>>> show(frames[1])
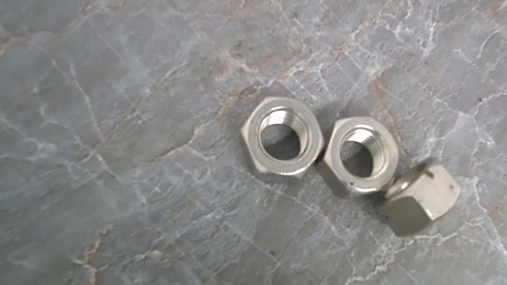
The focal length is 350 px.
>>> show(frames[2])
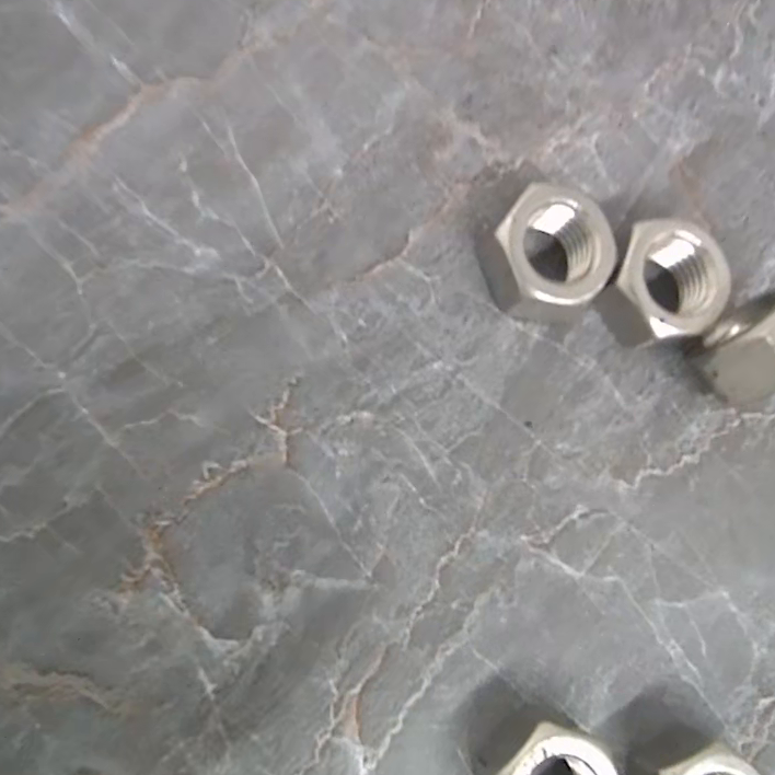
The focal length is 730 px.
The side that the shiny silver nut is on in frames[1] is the right.
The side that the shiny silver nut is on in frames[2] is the right.
